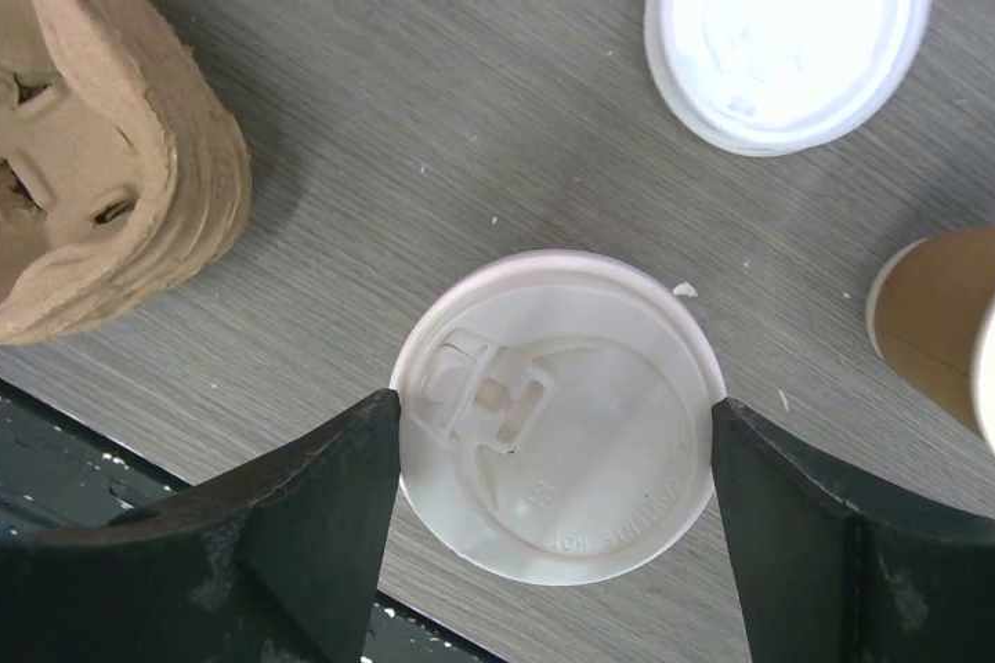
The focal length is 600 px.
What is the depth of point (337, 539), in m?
0.105
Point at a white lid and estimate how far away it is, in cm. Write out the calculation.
Location: (557, 380)
Opposite edges: (542, 251), (580, 583)
Apparent size = sqrt((580 - 542)^2 + (583 - 251)^2) = 334 px
Real size: about 8.4 cm
Distance = focal length * real size / apparent size = 600 * 8.4 / 334 = 15.1 cm
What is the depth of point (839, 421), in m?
0.261
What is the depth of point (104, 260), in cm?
16.1
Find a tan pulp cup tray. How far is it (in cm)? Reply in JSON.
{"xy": [90, 199], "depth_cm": 20.2}
